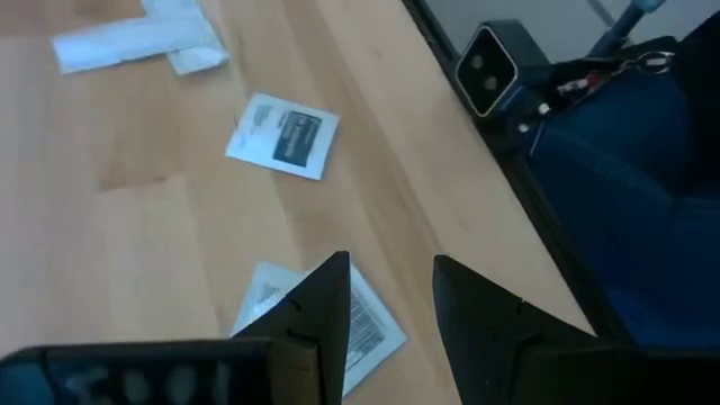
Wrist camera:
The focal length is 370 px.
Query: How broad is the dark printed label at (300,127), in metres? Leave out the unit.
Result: 0.020
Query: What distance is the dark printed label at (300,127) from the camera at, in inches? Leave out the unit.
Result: 8.8
